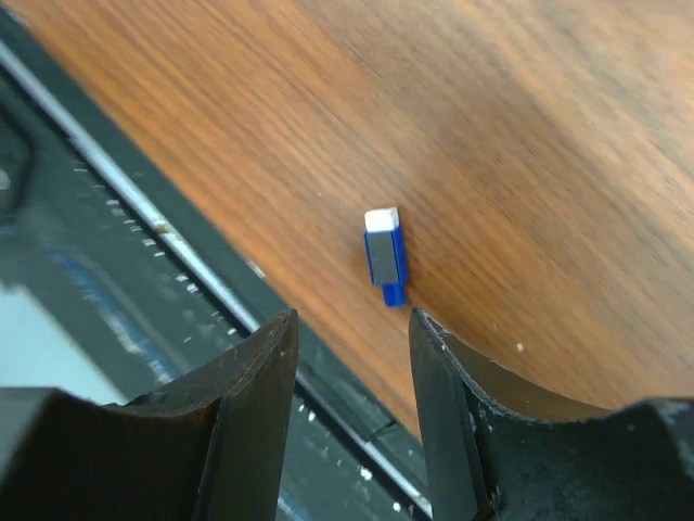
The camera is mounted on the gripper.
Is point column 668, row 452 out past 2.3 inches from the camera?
no
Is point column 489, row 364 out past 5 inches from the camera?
no
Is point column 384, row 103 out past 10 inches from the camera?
no
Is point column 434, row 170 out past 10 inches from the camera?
no
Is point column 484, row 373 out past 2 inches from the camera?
yes
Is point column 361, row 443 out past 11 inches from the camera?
no
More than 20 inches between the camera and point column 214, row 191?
no
